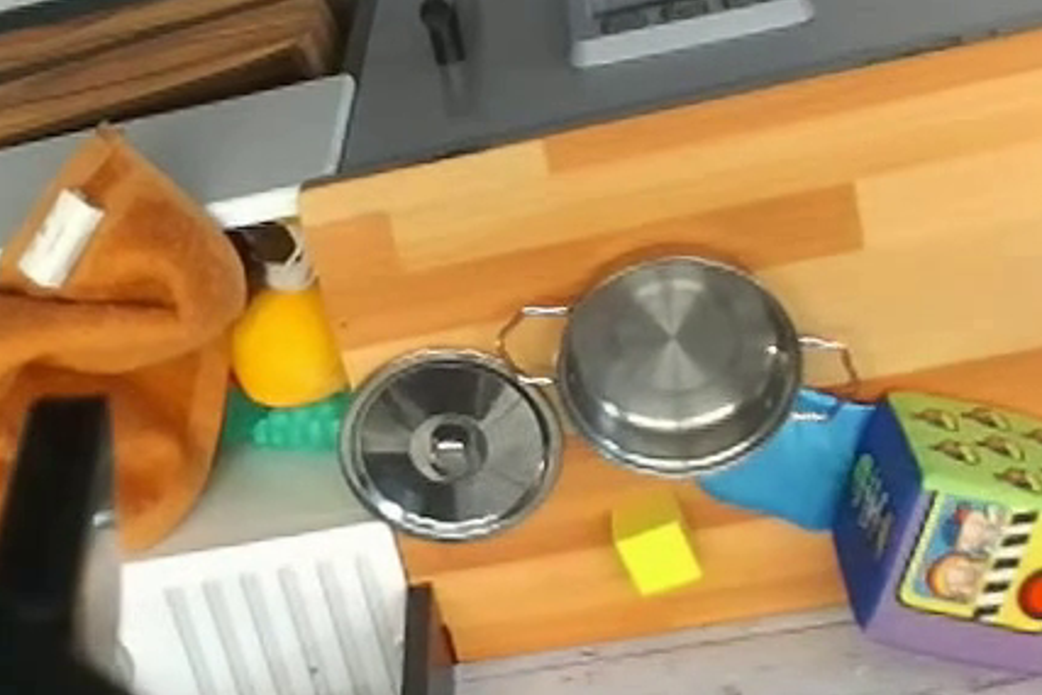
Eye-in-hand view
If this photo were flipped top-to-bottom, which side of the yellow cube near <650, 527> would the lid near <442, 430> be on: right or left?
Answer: left
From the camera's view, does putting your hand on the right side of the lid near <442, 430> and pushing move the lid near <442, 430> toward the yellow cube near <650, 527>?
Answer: no
